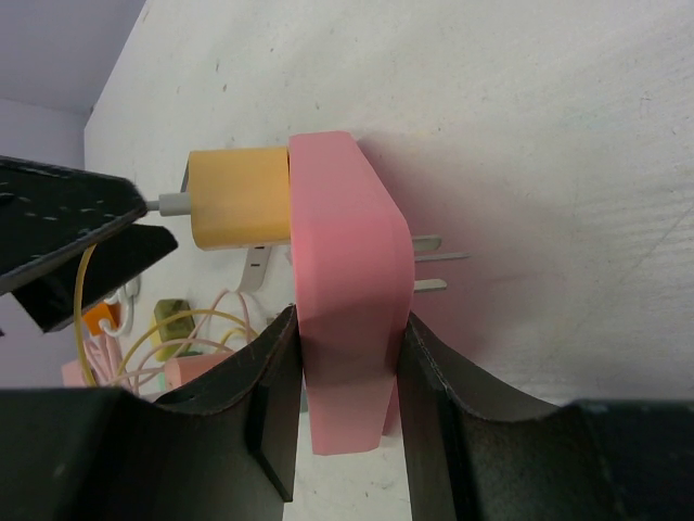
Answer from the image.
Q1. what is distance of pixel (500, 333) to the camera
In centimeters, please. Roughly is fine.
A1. 16 centimeters

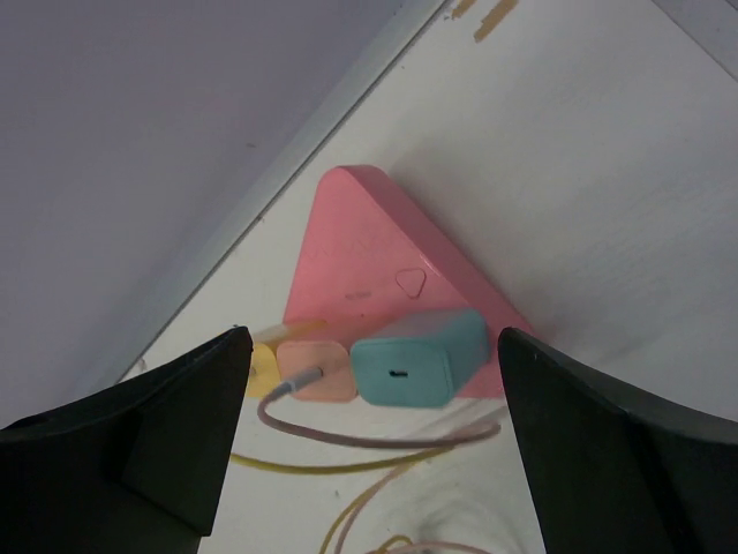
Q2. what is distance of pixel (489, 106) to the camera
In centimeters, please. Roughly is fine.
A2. 22 centimeters

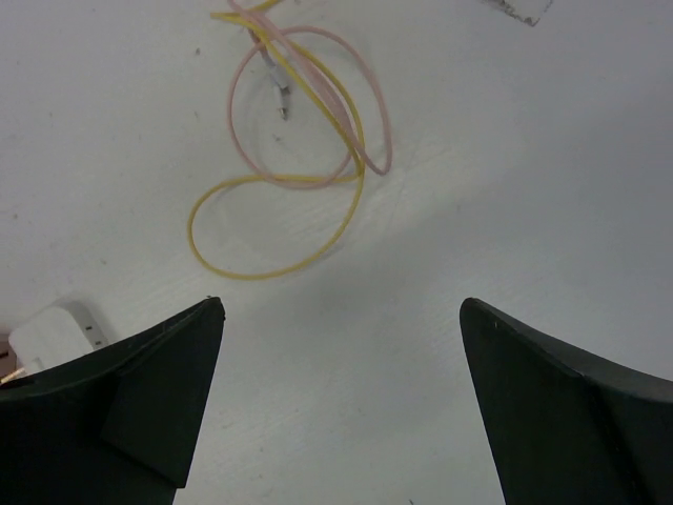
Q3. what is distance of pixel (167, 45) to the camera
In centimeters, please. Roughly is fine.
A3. 28 centimeters

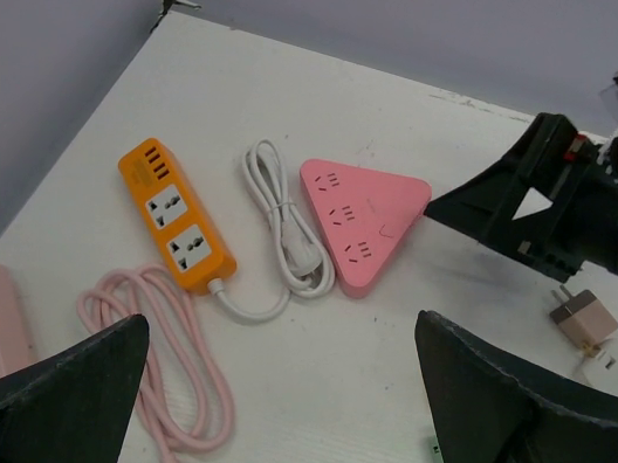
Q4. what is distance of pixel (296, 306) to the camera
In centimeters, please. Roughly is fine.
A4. 42 centimeters

